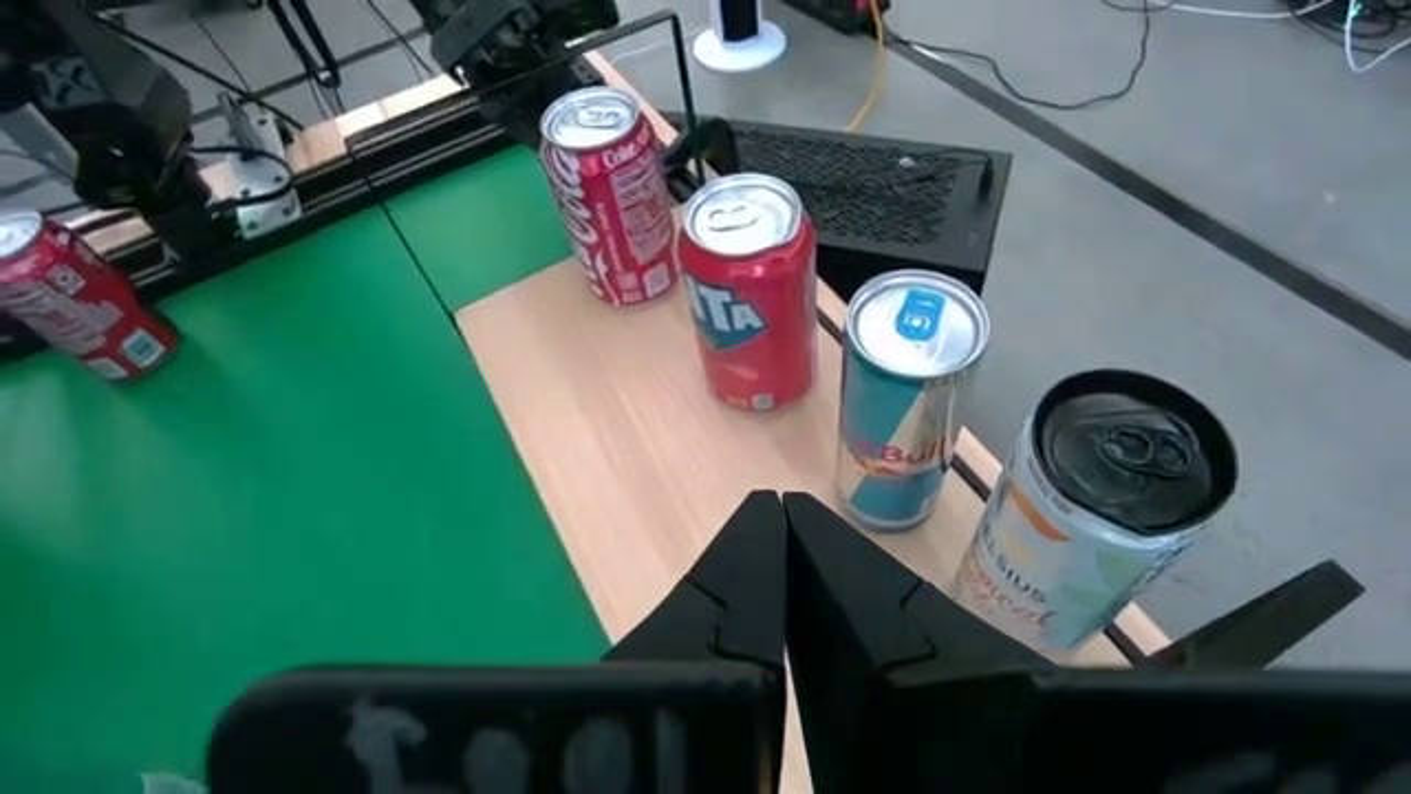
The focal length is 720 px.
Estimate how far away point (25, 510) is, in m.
0.48
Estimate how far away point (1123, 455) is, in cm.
20.2
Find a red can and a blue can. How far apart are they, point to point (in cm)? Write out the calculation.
Red can: at (746, 243), depth: about 32.0 cm
Blue can: at (918, 318), depth: about 26.7 cm
Offset in the image plane: about 7.4 cm
Depth offset = 32.0 - 26.7 = 5.3 cm
Distance = sqrt(offset in the image plane^2 + depth offset^2) = sqrt(7.4^2 + 5.3^2) = 9.1 cm
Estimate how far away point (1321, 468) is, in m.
1.22
